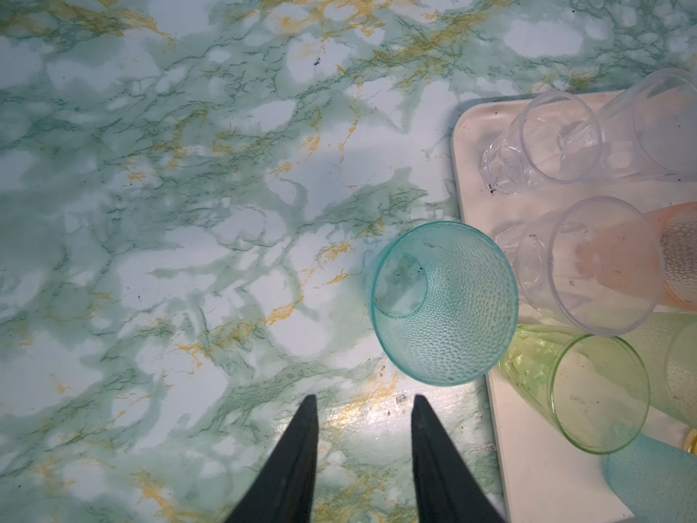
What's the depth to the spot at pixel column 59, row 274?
24.9 cm

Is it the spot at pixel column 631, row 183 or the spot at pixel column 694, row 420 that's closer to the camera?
the spot at pixel column 694, row 420

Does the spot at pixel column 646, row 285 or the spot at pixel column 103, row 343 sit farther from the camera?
the spot at pixel column 103, row 343

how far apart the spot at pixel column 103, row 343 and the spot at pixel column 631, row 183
49.8 cm

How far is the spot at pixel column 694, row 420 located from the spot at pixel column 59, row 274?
47.8 cm

